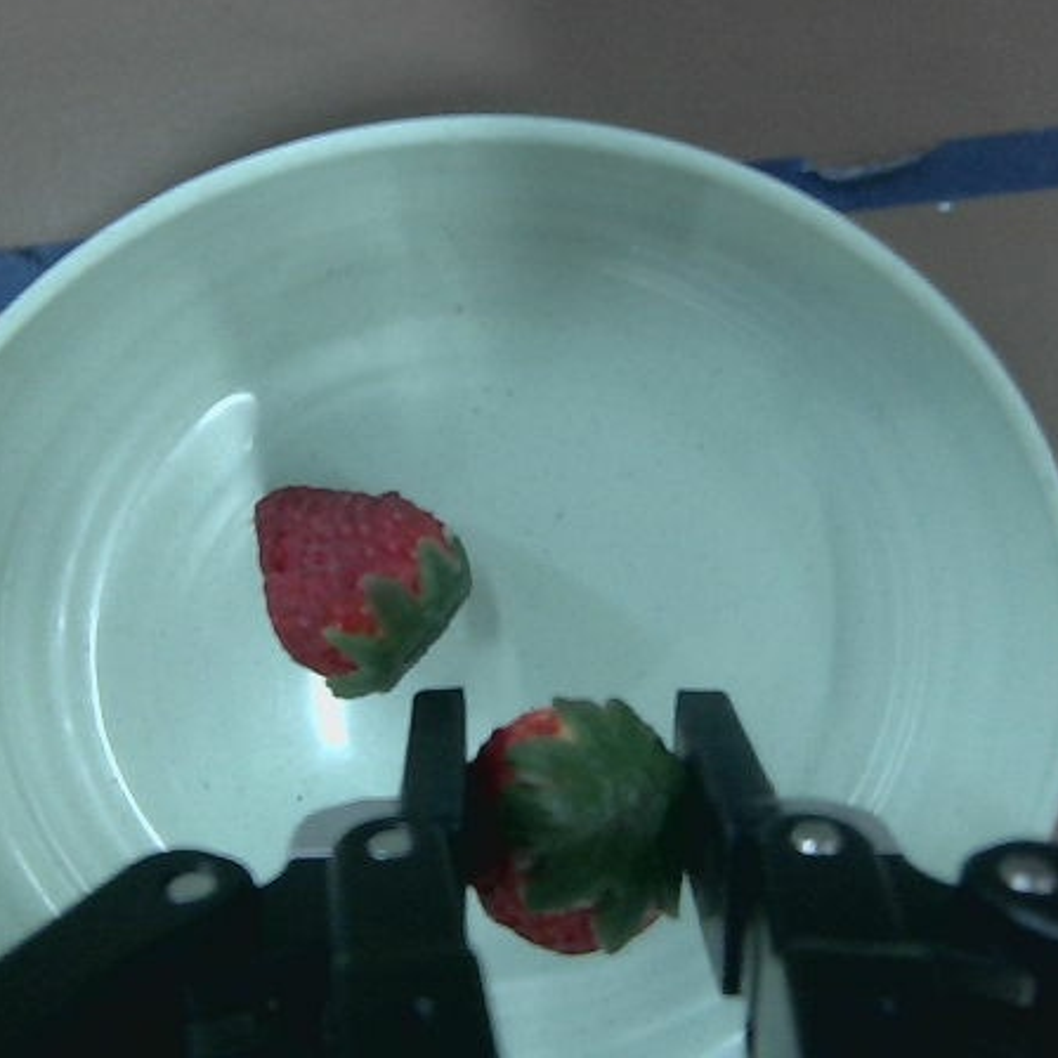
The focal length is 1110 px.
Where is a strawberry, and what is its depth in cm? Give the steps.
Pixel: (364, 572)
Opposite edges: (263, 499), (429, 644)
Size in the image = √((429 − 263)² + (644 − 499)²) = 220 px
Physical size ≈ 3.4 cm
Distance = focal length × physical size / size in the image = 1110 × 3.4 / 220 = 17.2 cm
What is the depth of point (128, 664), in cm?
18.9
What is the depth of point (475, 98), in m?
0.169
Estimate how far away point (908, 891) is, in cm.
11.2
